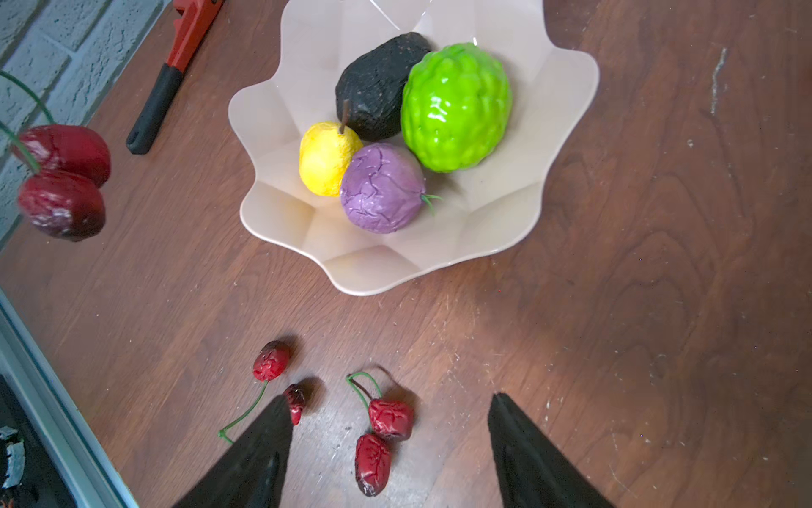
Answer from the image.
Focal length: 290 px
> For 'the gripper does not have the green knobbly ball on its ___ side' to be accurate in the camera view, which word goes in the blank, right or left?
left
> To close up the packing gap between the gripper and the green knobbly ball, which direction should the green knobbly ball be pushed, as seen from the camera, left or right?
left
